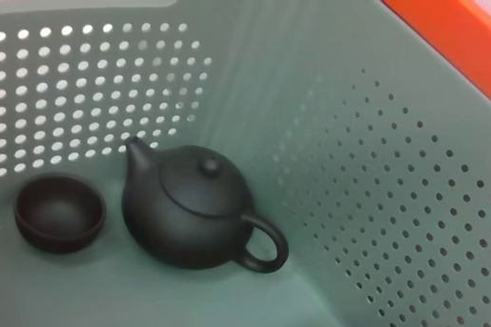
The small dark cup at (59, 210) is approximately 0.048 m in width.
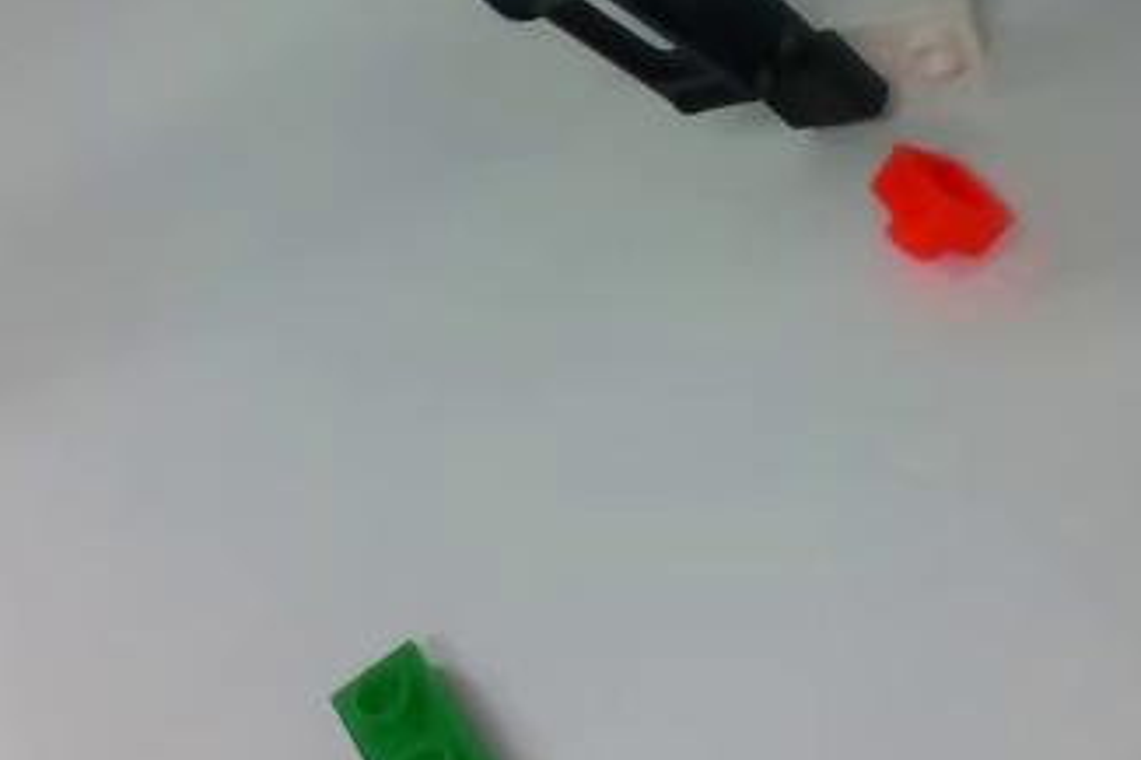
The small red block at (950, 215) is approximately 0.021 m in width.
